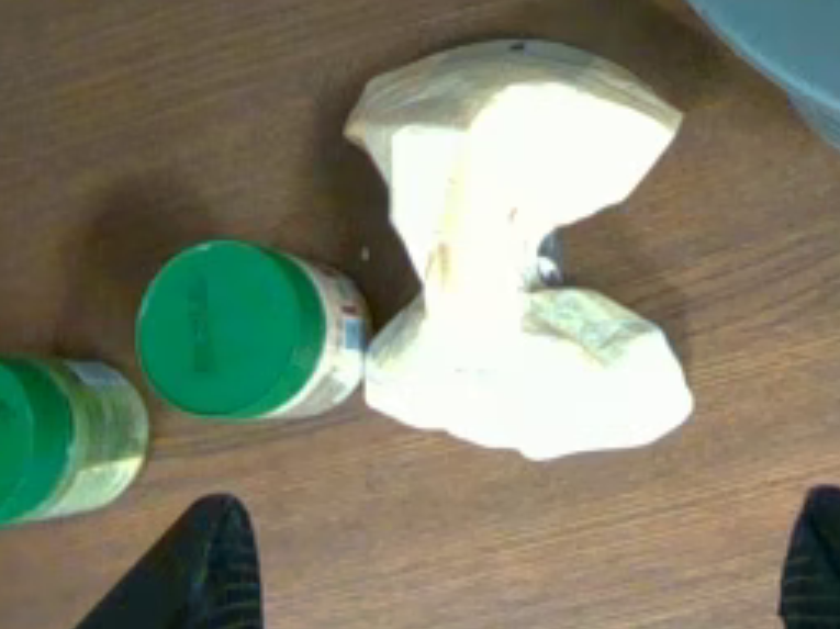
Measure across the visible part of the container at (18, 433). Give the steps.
Actual size ~ 6.2 cm
Edge pixels: (14, 357), (14, 521)
Size in pixels = 521 - 357 = 164 px
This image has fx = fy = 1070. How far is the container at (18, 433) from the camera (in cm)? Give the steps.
Depth = focal length * actual size / size in pixels = 1070 * 6.2 / 164 = 40.5 cm
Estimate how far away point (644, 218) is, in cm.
46.2
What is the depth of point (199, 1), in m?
0.521
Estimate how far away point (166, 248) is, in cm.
49.8
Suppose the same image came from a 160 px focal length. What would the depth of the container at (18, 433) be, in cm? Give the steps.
Depth = focal length * actual size / size in pixels = 160 * 6.2 / 164 = 6.0 cm
